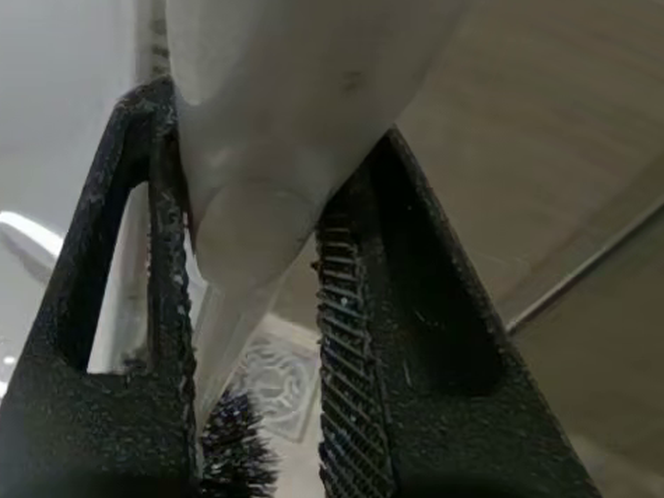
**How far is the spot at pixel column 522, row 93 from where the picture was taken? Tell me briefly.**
About 638 mm from the camera.

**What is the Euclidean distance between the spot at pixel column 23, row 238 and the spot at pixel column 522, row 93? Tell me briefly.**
Straight line: 393 mm.

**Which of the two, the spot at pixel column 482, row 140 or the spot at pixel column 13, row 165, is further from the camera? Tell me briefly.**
Probably the spot at pixel column 482, row 140.

